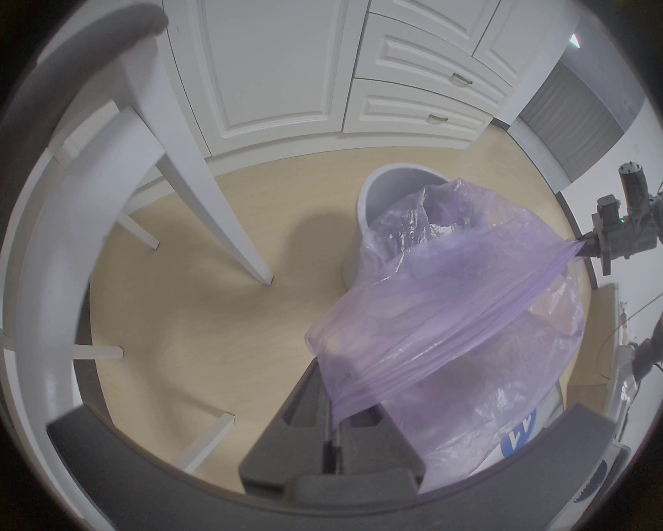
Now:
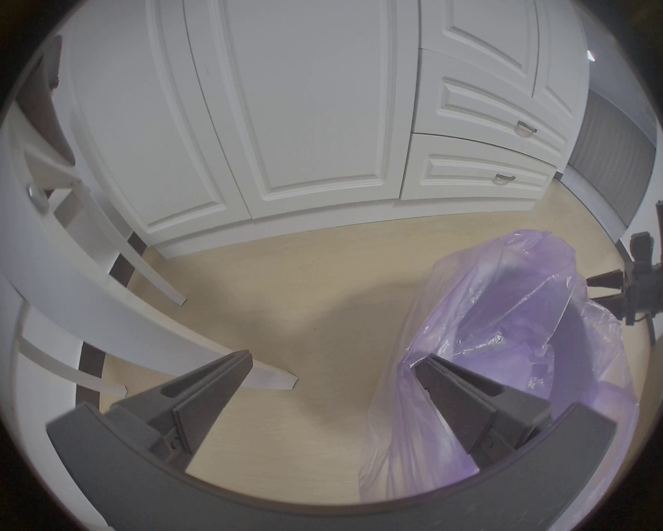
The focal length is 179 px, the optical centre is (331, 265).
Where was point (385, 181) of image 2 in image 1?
[329, 117]
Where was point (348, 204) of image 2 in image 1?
[297, 137]
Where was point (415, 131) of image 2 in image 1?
[356, 76]
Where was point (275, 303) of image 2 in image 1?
[243, 223]
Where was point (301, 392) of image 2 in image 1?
[277, 285]
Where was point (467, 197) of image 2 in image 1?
[403, 133]
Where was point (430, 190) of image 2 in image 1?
[368, 125]
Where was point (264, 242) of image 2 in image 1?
[223, 177]
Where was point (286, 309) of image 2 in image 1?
[253, 226]
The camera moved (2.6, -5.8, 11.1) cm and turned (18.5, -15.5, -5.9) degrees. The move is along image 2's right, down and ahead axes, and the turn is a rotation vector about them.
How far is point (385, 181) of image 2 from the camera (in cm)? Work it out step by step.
In image 1: (329, 117)
Lens distortion: too large to triangulate
Depth by eye ≈ 41.3 cm
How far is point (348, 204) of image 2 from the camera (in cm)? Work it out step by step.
In image 1: (297, 137)
Lens distortion: too large to triangulate
Depth by eye ≈ 46.4 cm
